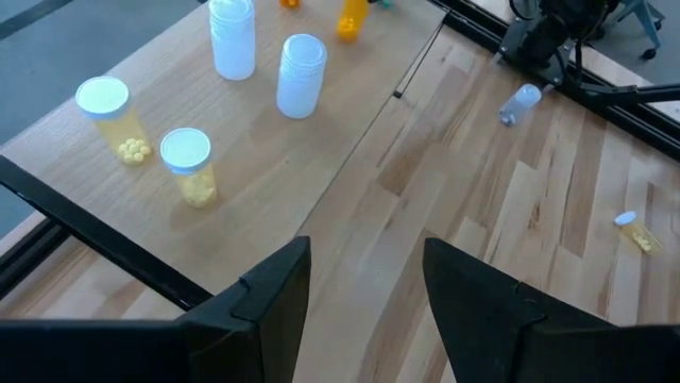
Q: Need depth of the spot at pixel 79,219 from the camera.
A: 189 mm.
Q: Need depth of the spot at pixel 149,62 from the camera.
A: 281 mm.
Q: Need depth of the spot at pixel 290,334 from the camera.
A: 80 mm.
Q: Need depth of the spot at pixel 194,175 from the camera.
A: 198 mm.
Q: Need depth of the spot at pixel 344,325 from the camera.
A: 370 mm.
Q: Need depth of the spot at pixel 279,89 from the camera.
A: 270 mm.
